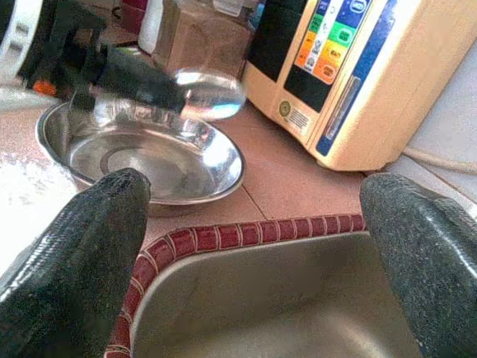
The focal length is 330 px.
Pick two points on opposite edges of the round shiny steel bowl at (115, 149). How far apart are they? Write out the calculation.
Real span: about 15.5 cm
Endpoints: (37, 126), (238, 186)
Span in the image = sqrt((238 - 37)^2 + (186 - 126)^2) = 210 px
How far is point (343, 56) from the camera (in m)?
0.35
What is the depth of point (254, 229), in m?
0.28
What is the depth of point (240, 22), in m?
0.45
